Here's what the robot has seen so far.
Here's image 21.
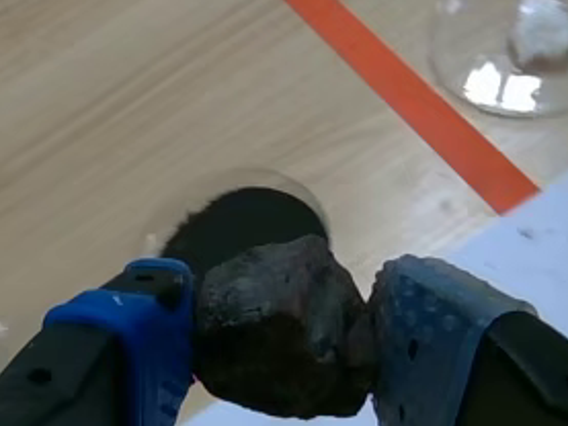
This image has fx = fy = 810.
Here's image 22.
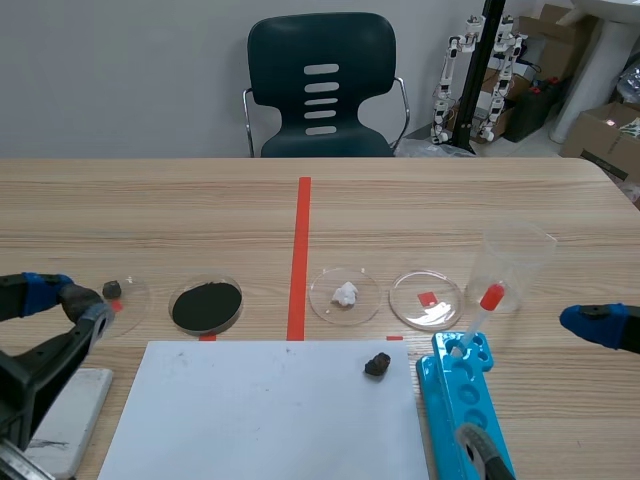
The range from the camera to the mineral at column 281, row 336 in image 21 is 136 millimetres.
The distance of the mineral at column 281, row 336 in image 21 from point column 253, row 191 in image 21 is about 231 millimetres.
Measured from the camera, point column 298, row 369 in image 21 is 139 millimetres away.
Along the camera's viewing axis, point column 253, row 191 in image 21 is 364 millimetres out.
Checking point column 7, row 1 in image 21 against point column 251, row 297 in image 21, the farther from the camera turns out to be point column 7, row 1 in image 21.
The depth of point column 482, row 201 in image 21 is 341 millimetres.
